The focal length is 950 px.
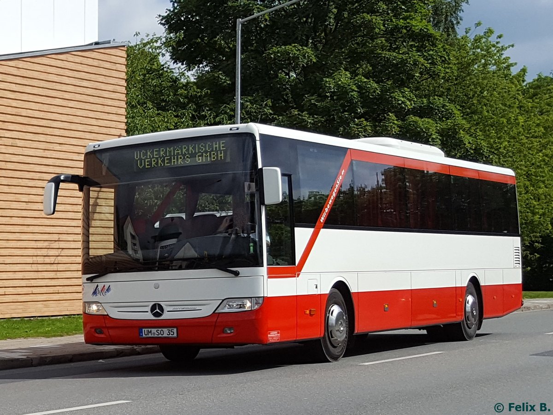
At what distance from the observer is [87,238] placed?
516 inches

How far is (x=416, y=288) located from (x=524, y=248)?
4089cm

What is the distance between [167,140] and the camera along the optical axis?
42.1 feet

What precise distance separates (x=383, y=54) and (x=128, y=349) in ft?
80.4

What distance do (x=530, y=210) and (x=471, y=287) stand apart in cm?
2889

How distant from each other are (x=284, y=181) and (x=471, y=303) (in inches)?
272

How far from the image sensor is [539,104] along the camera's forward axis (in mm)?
59531

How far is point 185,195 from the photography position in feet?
40.8

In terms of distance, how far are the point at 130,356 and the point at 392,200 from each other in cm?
511

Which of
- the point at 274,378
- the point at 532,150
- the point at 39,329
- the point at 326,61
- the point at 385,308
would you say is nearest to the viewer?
the point at 274,378

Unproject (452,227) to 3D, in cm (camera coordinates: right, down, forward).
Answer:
(329, 37, 1770)

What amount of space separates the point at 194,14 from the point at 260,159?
29088mm

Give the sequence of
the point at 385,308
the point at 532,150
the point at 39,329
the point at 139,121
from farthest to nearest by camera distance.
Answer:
the point at 532,150 > the point at 139,121 > the point at 39,329 > the point at 385,308

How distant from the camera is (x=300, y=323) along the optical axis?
502 inches

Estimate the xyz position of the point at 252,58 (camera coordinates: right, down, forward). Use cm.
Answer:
(-98, -605, 3844)

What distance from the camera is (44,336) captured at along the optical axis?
18.0 metres

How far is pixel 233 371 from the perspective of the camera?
41.5 ft

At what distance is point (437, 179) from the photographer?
1745 cm

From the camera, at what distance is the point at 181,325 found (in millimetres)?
12188

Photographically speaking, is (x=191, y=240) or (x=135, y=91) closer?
(x=191, y=240)

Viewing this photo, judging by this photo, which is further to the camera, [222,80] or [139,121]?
[222,80]

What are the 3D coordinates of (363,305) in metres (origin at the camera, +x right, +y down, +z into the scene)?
(1.33, 1.50, 14.48)

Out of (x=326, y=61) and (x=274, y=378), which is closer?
(x=274, y=378)
